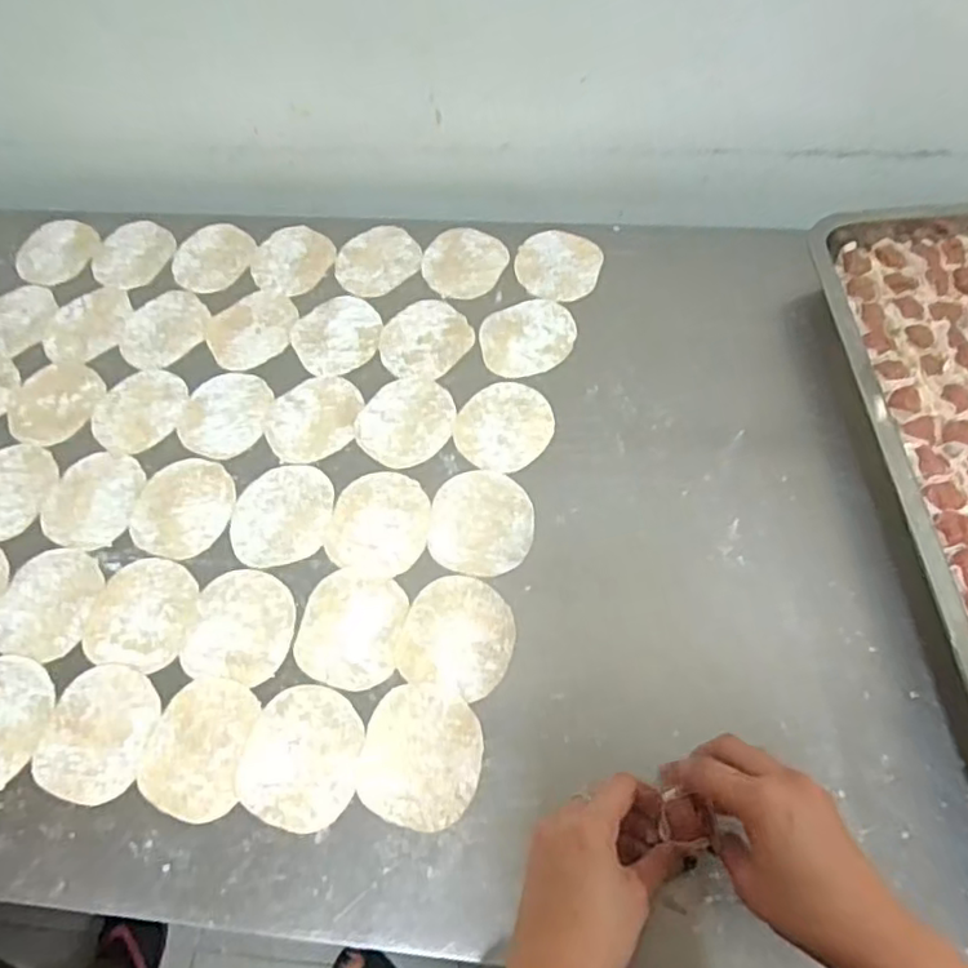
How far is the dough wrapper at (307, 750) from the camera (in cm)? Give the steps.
Opposite edges: (301, 684), (301, 834)
Physical size ≈ 9.6 cm
Size in the image = 834 - 684 = 150 px
Focal length ≈ 760 px
Depth = focal length * physical size / size in the image = 760 * 9.6 / 150 = 48.6 cm
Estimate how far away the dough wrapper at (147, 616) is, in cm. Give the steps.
Opposite edges: (87, 617), (196, 617)
Physical size ≈ 7.9 cm
Size in the image = 196 - 87 = 109 px
Depth = focal length * physical size / size in the image = 760 * 7.9 / 109 = 55.1 cm
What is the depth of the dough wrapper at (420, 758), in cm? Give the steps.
Opposite edges: (423, 683), (423, 833)
Physical size ≈ 9.6 cm
Size in the image = 833 - 683 = 150 px
Depth = focal length * physical size / size in the image = 760 * 9.6 / 150 = 48.6 cm
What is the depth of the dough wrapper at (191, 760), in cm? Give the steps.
Opposite edges: (218, 678), (180, 821)
Physical size ≈ 9.7 cm
Size in the image = sqrt((218 - 180)^2 + (821 - 678)^2) = 148 px
Depth = focal length * physical size / size in the image = 760 * 9.7 / 148 = 49.8 cm
